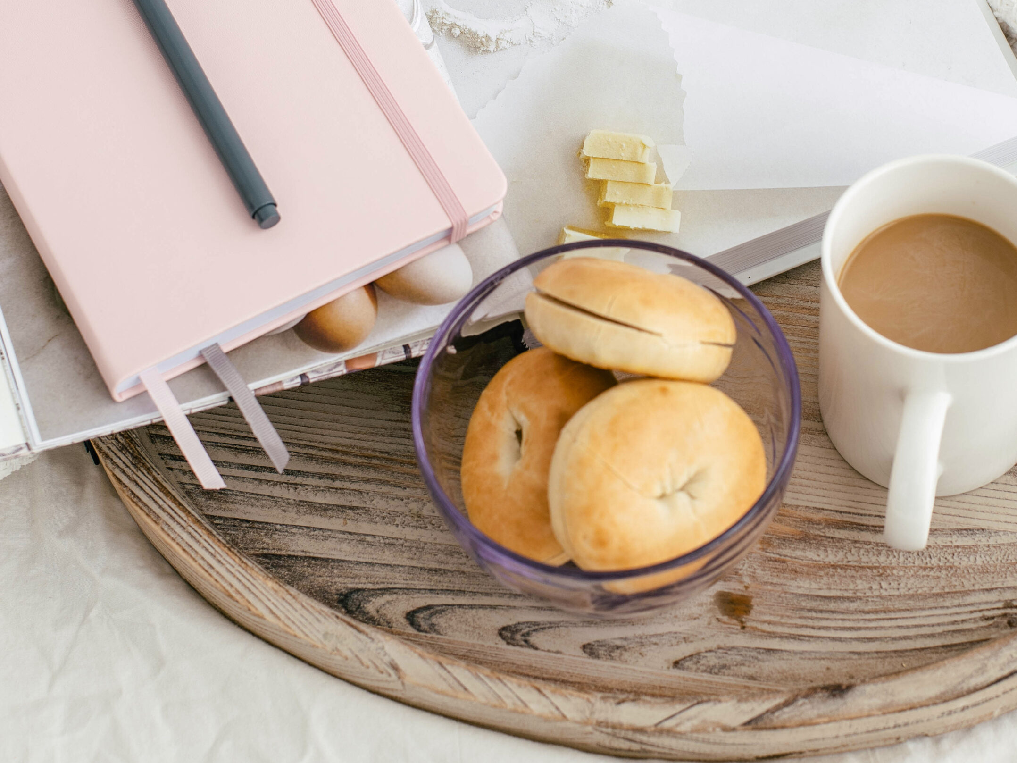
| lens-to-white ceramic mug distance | 51.0 cm |
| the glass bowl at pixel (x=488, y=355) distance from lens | 57.1 cm |
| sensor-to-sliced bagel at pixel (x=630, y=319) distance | 50.1 cm |
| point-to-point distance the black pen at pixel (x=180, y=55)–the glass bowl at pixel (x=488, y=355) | 15.2 cm |
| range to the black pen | 57.5 cm |
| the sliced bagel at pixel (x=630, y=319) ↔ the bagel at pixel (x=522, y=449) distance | 5.9 cm |
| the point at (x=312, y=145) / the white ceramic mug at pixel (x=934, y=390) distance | 22.8 cm |
